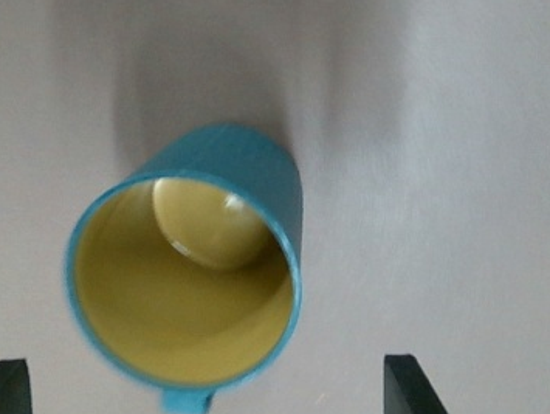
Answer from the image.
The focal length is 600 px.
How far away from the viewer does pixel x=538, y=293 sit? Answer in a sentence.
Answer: Pixel x=538, y=293 sits about 12in away.
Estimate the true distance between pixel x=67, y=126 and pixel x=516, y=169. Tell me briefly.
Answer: About 8in.
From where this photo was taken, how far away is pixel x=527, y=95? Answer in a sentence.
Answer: It's 10in away.
